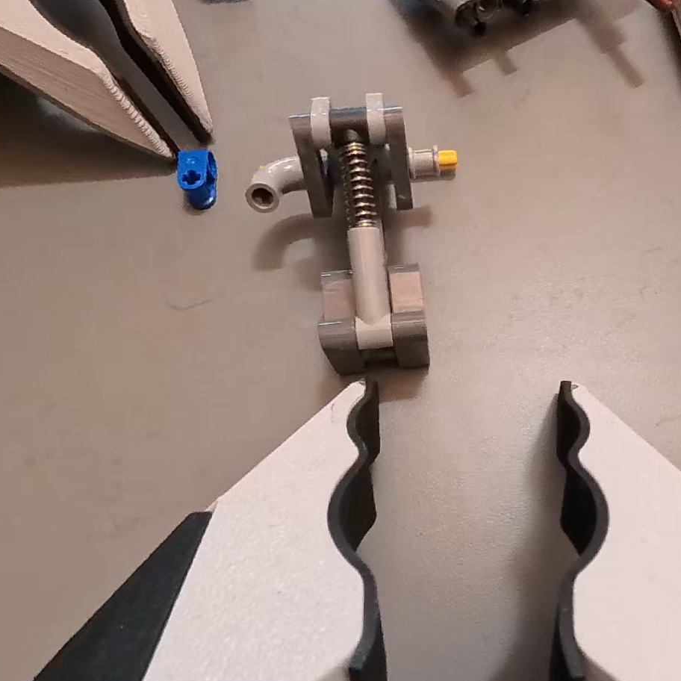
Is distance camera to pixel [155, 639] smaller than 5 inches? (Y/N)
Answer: Y
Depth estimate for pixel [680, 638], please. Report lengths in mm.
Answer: 61 millimeters
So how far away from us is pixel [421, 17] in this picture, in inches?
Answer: 8.2 inches
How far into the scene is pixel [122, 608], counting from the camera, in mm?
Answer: 79 millimeters
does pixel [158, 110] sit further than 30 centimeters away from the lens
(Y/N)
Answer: N
